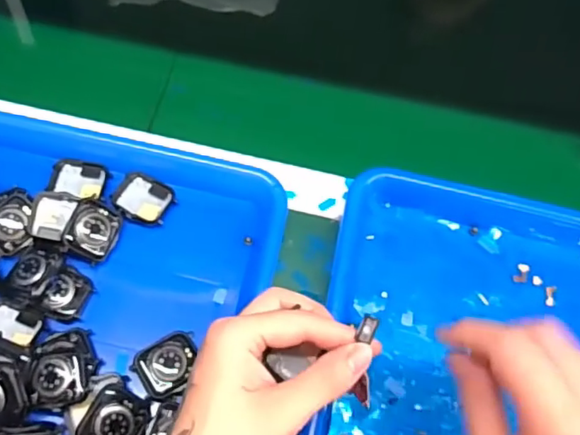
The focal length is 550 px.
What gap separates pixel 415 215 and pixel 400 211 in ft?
0.04

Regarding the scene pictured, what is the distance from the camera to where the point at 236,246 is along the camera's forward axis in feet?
1.37

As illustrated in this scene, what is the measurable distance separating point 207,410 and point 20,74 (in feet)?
2.92

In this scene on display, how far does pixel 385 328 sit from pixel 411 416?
61mm

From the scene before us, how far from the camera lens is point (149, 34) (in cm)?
101.7

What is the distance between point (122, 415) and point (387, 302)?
0.20 meters

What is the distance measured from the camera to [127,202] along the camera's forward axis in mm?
419

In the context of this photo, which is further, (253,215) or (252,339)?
(253,215)

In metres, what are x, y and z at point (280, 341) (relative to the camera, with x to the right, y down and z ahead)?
(-0.006, 0.065, 0.286)

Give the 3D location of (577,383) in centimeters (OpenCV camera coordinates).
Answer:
(12.7, 7.5, 26.3)

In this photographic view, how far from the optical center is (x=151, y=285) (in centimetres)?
39.9

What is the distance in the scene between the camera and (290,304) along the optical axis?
1.057 feet

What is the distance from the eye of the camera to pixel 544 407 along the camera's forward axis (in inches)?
10.00

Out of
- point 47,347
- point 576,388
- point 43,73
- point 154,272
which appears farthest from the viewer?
point 43,73

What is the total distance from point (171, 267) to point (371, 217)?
0.525 ft

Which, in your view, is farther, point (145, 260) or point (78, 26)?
point (78, 26)

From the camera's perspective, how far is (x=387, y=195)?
454 millimetres

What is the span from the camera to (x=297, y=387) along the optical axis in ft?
0.90

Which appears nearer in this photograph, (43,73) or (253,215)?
(253,215)

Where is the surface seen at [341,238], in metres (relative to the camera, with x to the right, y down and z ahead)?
(0.037, 0.016, 0.411)

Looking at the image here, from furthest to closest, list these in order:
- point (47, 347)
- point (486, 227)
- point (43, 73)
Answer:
point (43, 73)
point (486, 227)
point (47, 347)

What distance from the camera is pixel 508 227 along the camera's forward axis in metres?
0.46

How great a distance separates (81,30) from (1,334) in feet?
2.63
